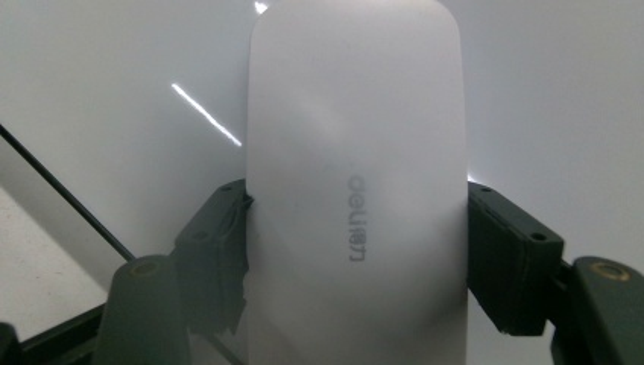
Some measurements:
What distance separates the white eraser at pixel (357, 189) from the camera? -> Around 87 mm.
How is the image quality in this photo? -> The photo is rather dim and slightly soft, with a few bright reflections.
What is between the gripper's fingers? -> A smooth white oblong object
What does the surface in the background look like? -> It is a smooth, glossy, pale grey surface that reflects light.
